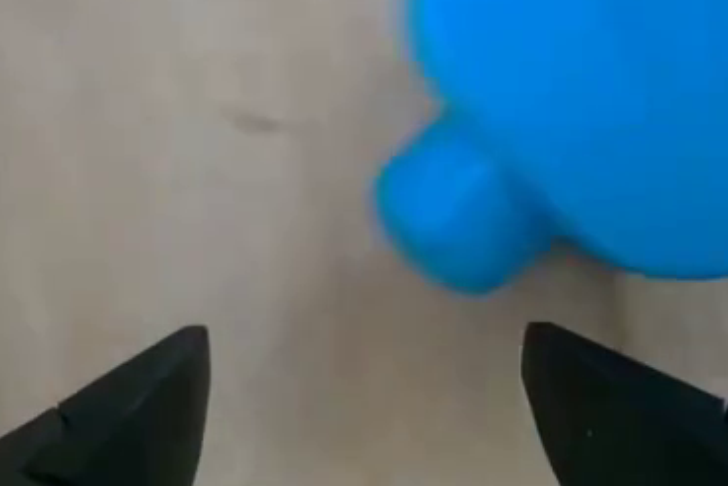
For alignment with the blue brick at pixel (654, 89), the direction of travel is right.
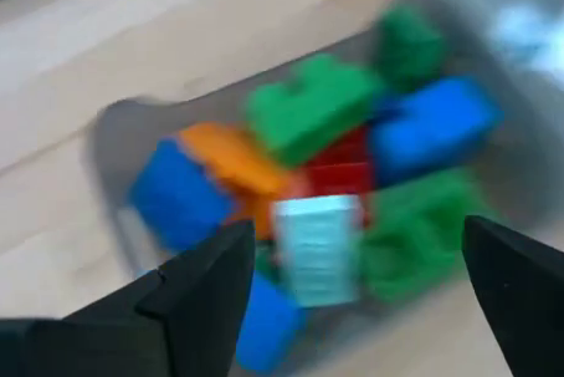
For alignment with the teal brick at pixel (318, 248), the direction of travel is left.
